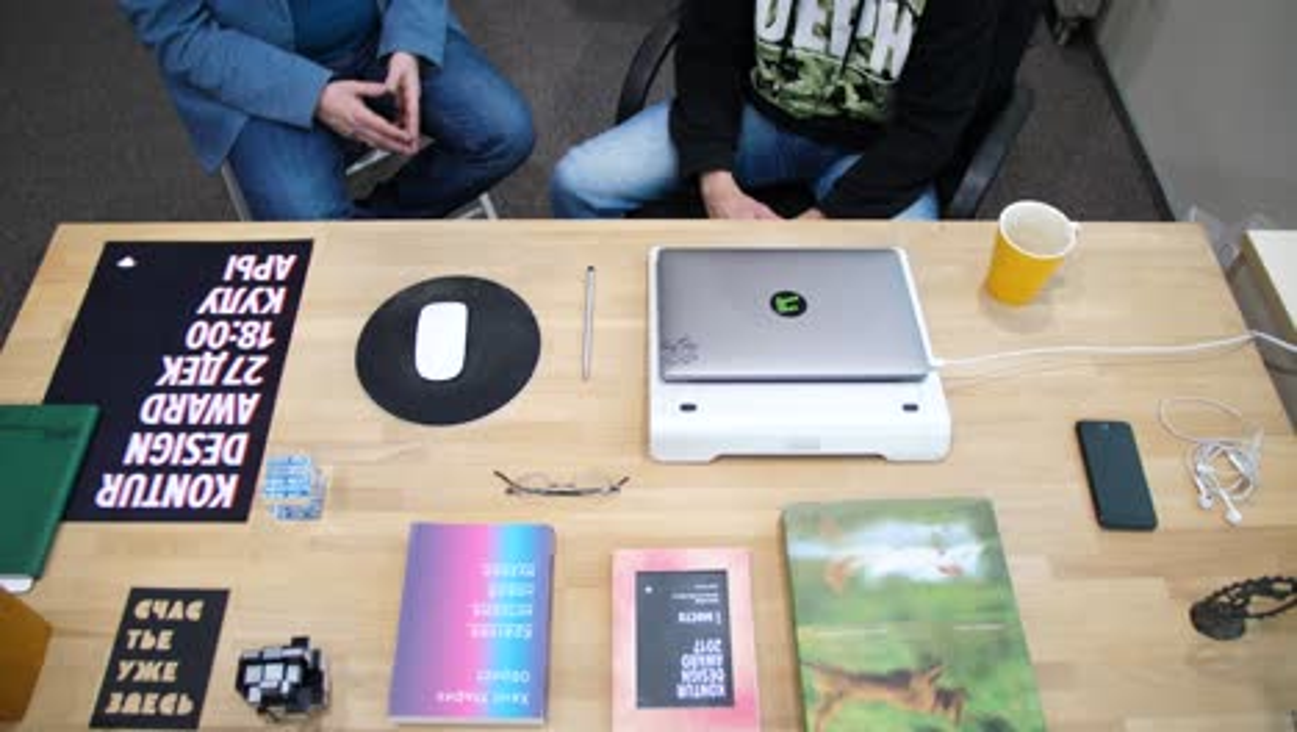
Q1. Judging by the image, how wide do you think the pink gradient booklet near 475,625 is? Give it in feet. Answer in a sentence.
A1. Measured across, the pink gradient booklet near 475,625 comes to 0.5 ft.

Q2. What's the physical length of the eyeglasses near 561,486? Give it in feet. Answer in a sentence.
A2. The span of the eyeglasses near 561,486 along its longest direction is 0.5 ft.

Q3. Let's figure out how wide the black smartphone near 1115,475 is. Give it in feet. Answer in a sentence.
A3. The real width of the black smartphone near 1115,475 is roughly 0.2 ft.

Q4. distance from the black card with white text near 178,375 to the silver stylus pen near 588,325? Give it in feet. Answer in a sentence.
A4. The direct distance between the black card with white text near 178,375 and the silver stylus pen near 588,325 works out to 1.5 ft.

Q5. Would you mind estimating how wide the black card with white text near 178,375 is? Give it in feet. Answer in a sentence.
A5. The true width of the black card with white text near 178,375 is 1.1 ft.

